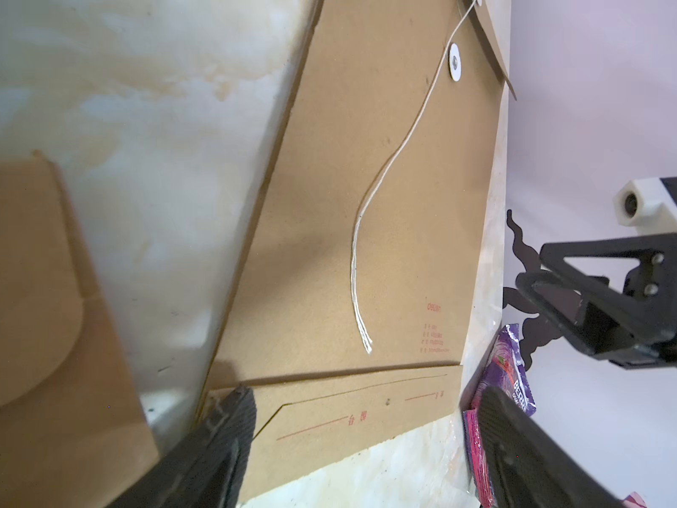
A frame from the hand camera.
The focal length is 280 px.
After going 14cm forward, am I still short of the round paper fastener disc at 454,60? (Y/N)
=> Y
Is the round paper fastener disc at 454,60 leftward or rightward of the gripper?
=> right
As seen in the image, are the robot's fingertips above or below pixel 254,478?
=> above
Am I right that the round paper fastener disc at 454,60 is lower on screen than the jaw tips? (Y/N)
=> N
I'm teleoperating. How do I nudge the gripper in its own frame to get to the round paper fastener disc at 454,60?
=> right 6.6cm, up 10.6cm, forward 17.7cm
